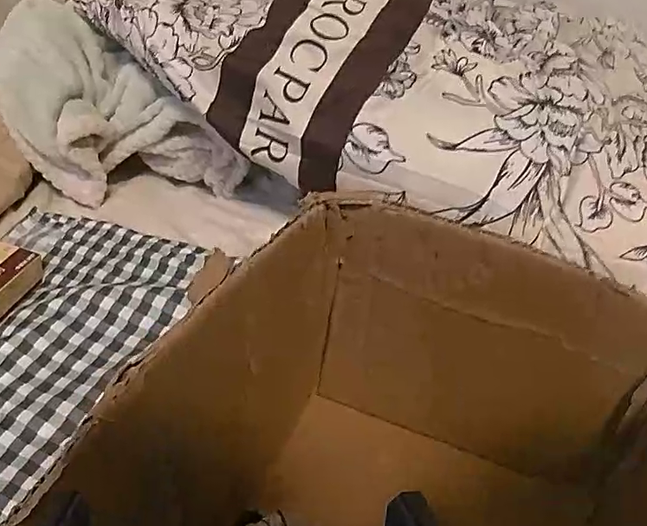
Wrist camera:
[request] Give me the depth of the spot at pixel (562, 524).
[reply] 28.5 cm
[request] What's the spatial distance between the open cardboard box near (257, 323) and the pale green towel near (93, 96)?
[reply] 45.9 cm
[request] Tell me by how much the pale green towel near (93, 96) is farther from the camera than the open cardboard box near (257, 323).
[reply] 32.6 cm
[request] Is the spot at pixel (434, 7) less than 120 cm out from the lens?
[reply] yes
[request] Please give distance of the spot at pixel (434, 7) from the spot at pixel (210, 177).
[reply] 31.0 cm
[request] Camera-to-spot at pixel (184, 280) range?
[reply] 44.1 cm
[request] Are the camera and the spot at pixel (238, 190) more than 36 cm apart?
[reply] yes
[request] How far off is the spot at pixel (210, 177) from whoever took this picture?
[reply] 59.0 cm
